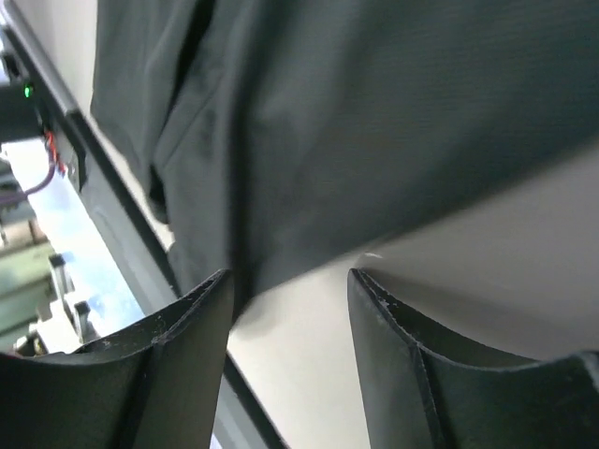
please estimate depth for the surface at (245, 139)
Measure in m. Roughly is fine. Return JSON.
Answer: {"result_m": 0.15}
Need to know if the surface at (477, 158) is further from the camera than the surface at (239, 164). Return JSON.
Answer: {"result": false}
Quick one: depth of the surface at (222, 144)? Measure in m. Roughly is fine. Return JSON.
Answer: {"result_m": 0.16}
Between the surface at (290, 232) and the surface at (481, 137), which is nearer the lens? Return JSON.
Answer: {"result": "surface at (481, 137)"}
